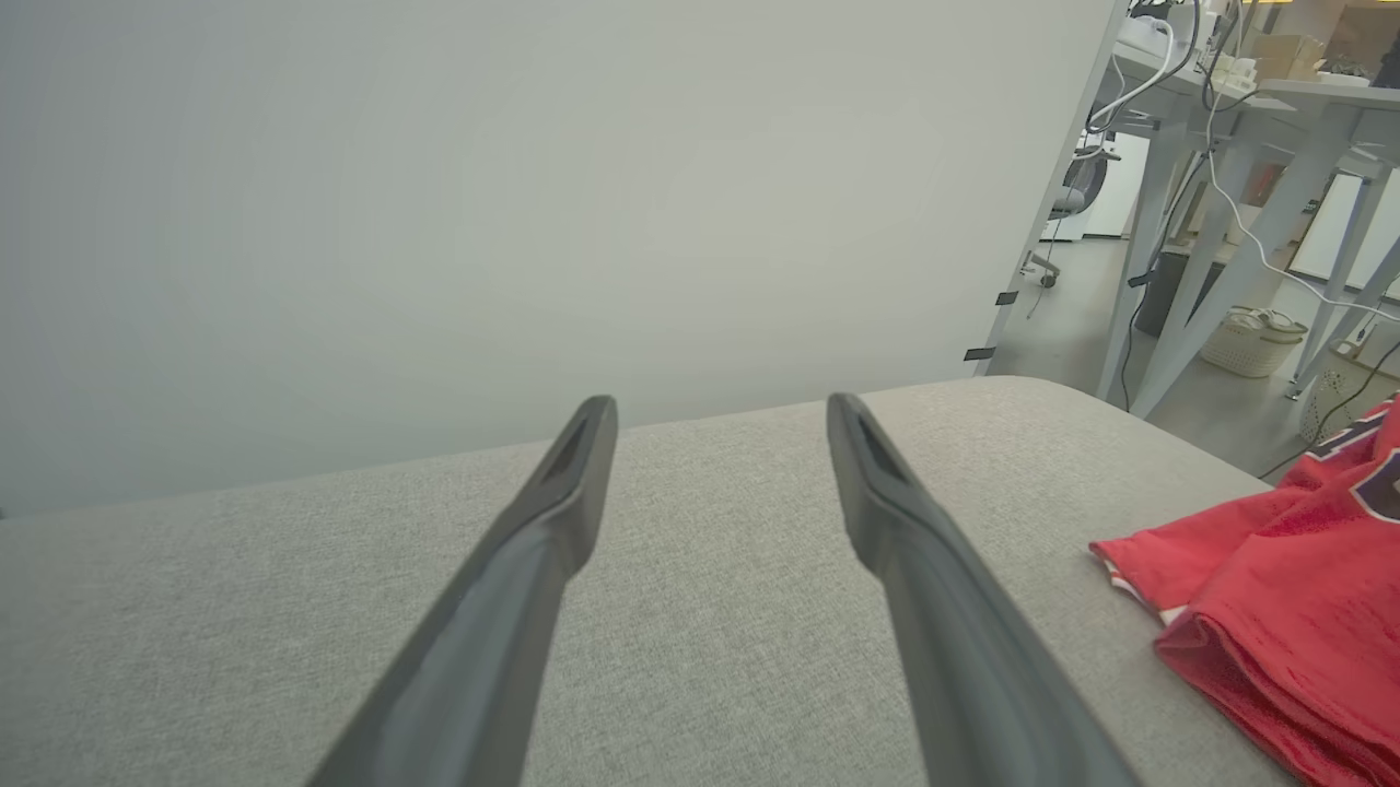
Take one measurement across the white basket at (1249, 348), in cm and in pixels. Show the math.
Physical span: about 23.8 cm
Edge pixels: (1239, 374), (1267, 309)
Span in pixels = sqrt((1267 - 1239)^2 + (374 - 309)^2) = 71 px
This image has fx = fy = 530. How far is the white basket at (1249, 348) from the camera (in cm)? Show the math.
Distance from the camera = focal length * physical span / span in pixels = 530 * 23.8 / 71 = 177.7 cm
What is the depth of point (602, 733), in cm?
19.1
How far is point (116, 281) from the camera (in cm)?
40.1
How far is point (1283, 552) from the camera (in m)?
0.249
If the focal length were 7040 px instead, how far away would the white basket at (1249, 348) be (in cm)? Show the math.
Distance from the camera = focal length * physical span / span in pixels = 7040 * 23.8 / 71 = 2359.9 cm
